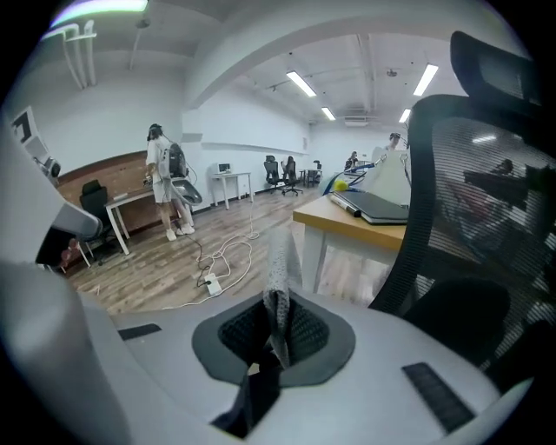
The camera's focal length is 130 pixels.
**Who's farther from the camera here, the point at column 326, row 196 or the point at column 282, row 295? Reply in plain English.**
From the camera's viewpoint, the farther of the point at column 326, row 196 and the point at column 282, row 295 is the point at column 326, row 196.

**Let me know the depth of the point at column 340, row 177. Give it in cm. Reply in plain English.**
The point at column 340, row 177 appears at a camera distance of 43.6 cm.

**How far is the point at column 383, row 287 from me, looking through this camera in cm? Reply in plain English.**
The point at column 383, row 287 is at a depth of 16.0 cm.

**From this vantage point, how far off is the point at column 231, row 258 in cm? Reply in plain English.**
The estimated depth of the point at column 231, row 258 from the camera is 126.8 cm.

